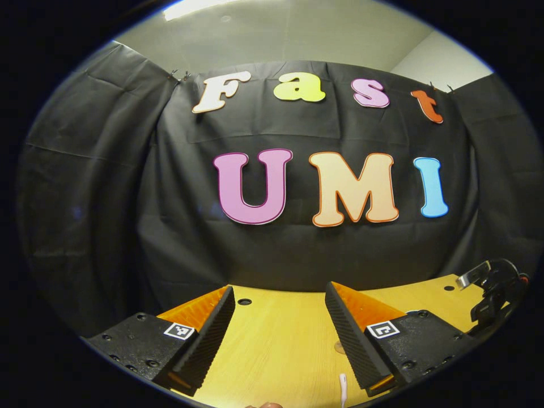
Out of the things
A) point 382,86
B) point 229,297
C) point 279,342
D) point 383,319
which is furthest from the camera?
point 382,86

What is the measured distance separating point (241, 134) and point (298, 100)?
0.247 metres

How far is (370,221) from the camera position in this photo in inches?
20.07

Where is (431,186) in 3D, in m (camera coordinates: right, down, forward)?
(0.561, -0.074, 0.454)

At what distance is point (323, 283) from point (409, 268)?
1.149 ft

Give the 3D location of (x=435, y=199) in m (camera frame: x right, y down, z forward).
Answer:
(0.582, -0.024, 0.452)

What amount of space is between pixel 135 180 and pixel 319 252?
758 mm

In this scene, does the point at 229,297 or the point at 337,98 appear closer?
the point at 229,297

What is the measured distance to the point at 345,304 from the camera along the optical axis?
9.4cm

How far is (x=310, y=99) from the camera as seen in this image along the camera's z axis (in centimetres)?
52.7

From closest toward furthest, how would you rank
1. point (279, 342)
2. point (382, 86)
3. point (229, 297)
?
1. point (229, 297)
2. point (279, 342)
3. point (382, 86)

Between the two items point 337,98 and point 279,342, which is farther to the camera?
point 337,98

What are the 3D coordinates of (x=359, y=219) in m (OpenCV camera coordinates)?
(0.272, 0.053, 0.517)

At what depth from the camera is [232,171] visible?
0.573 m

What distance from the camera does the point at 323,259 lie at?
1.814 feet

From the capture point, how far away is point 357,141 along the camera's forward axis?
0.505 m

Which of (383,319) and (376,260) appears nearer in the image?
(383,319)

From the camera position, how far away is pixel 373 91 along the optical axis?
49.3cm

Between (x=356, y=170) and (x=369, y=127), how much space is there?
0.630ft

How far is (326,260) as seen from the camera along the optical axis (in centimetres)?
55.2

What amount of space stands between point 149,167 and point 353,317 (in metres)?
0.813

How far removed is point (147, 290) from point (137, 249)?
233 mm

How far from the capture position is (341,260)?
1.782ft
